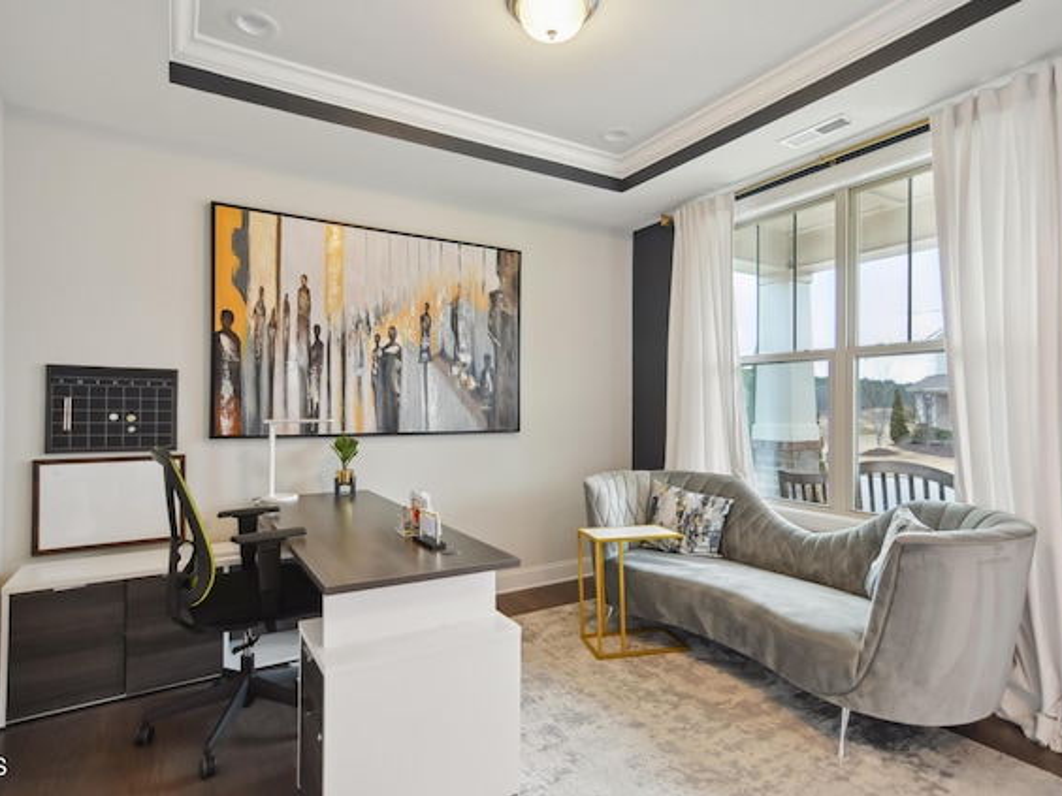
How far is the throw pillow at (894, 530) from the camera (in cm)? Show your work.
Edges: (926, 524), (866, 594)
Actual size ≈ 39.4 cm
Size in the image = √((926 − 866)² + (594 − 524)²) = 92 px
Focal length ≈ 610 px
Depth = focal length × actual size / size in the image = 610 × 39.4 / 92 = 261.2 cm
